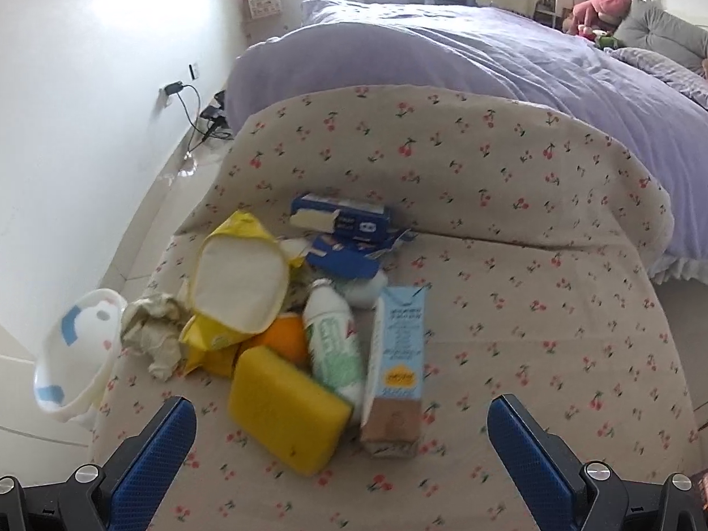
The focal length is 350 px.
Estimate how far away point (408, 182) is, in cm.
31.2
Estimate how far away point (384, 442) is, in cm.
19.7
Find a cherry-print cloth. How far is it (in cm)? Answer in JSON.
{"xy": [538, 221], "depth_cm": 31.7}
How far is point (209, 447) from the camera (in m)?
0.249
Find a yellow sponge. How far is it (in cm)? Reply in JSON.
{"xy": [299, 420], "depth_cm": 21.1}
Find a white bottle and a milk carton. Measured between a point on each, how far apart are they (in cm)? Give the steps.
White bottle: at (330, 331), depth ≈ 25.9 cm
Milk carton: at (390, 423), depth ≈ 20.2 cm
Gap across the image ≈ 6.4 cm
Depth gap = 25.9 − 20.2 = 5.7 cm
Distance = √(gap across the image² + depth gap²) = √(6.4² + 5.7²) = 8.6 cm
